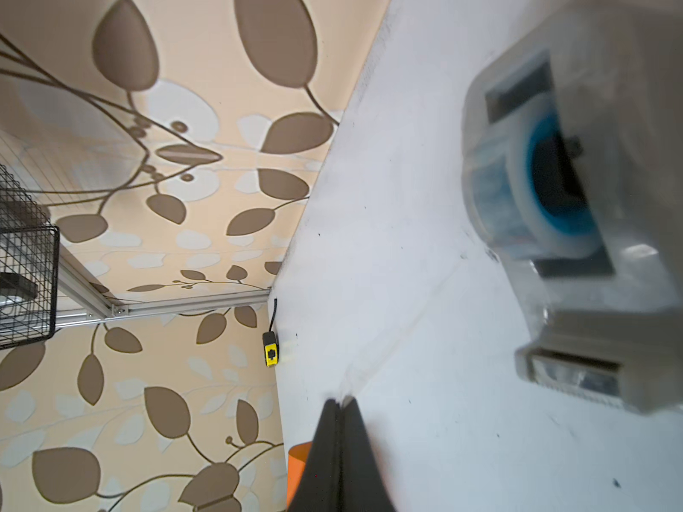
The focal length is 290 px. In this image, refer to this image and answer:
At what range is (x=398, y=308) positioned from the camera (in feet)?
0.819

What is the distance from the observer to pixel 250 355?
87.8 cm

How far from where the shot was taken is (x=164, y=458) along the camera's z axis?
2.355 feet

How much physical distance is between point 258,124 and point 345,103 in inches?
4.40

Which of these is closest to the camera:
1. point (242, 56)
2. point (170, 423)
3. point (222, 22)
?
point (222, 22)

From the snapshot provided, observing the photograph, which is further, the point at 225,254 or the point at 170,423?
the point at 170,423

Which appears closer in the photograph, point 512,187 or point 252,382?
point 512,187

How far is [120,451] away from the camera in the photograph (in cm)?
69.3

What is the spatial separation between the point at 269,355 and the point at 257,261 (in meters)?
0.230

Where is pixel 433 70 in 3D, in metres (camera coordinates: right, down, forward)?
(0.062, -0.118, 0.194)

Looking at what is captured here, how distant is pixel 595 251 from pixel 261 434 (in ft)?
3.000

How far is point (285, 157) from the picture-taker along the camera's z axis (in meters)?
0.413

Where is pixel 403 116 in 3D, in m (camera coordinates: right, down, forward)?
(0.049, -0.104, 0.227)

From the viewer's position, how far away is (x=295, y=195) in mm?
497

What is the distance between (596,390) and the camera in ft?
0.279

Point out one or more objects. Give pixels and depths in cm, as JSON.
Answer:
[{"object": "tape dispenser", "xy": [586, 222], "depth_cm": 8.5}]

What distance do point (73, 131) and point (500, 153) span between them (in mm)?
425

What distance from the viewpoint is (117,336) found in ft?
2.573
